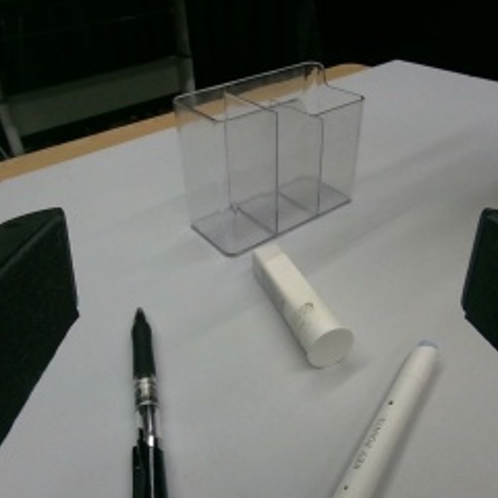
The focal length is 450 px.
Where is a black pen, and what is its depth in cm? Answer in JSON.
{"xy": [148, 459], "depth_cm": 19.6}
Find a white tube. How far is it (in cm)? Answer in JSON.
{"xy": [324, 337], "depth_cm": 23.0}
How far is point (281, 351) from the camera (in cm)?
25.3
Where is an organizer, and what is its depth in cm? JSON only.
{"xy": [270, 125], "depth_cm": 28.7}
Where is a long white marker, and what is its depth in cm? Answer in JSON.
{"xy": [368, 465], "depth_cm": 18.5}
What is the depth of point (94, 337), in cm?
27.1
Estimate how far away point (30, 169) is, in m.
0.507
